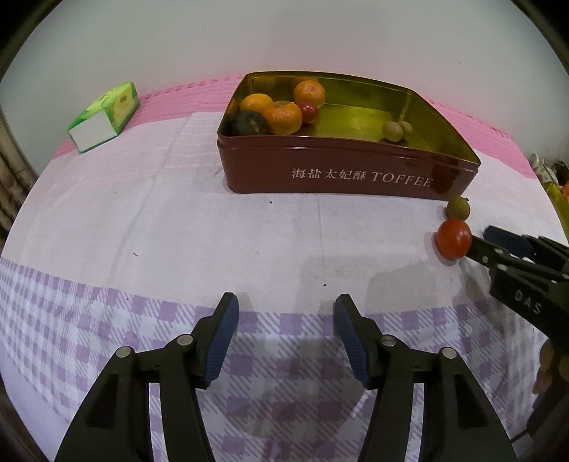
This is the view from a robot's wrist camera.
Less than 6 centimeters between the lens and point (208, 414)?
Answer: No
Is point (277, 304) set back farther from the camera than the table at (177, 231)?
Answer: No
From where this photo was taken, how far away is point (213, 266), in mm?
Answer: Maybe 137 millimeters.
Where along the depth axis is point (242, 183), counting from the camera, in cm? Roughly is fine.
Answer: 16 centimeters from the camera.
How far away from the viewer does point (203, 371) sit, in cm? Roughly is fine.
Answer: 6 centimeters from the camera.
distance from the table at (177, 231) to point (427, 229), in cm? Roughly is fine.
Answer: They're about 20 centimeters apart.
